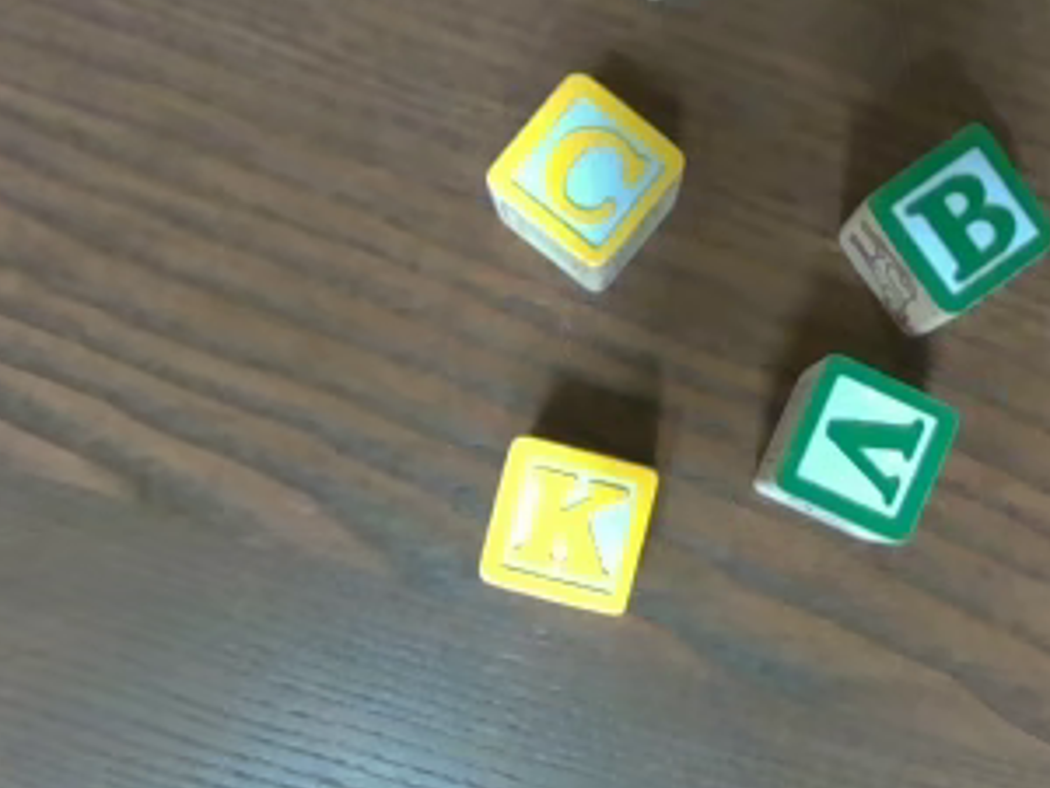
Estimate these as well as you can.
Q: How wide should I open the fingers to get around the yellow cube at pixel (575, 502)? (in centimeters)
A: Approximately 3.0 cm.
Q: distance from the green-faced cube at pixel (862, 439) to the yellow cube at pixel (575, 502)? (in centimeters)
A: Estimated: 5.9 cm.
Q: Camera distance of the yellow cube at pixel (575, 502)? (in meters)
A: It's roughly 0.226 m from the lens.
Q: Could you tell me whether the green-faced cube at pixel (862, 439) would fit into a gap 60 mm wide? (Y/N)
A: Y
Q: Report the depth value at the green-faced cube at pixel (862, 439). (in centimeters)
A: Approximately 23.0 cm.
